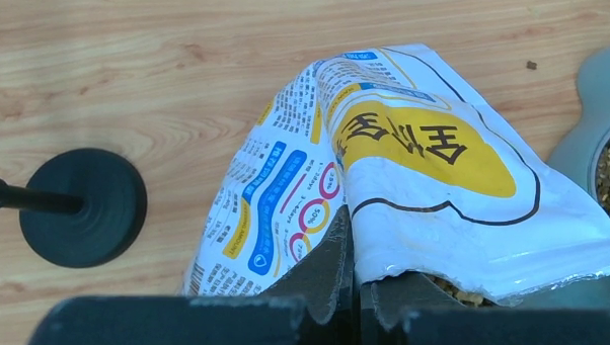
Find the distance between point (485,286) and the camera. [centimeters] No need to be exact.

10 cm

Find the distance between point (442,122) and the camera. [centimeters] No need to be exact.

15 cm

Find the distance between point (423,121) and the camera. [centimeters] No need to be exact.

15 cm

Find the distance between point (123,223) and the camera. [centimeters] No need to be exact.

41 cm

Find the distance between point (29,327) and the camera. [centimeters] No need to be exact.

42 cm

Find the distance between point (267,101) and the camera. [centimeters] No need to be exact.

43 cm

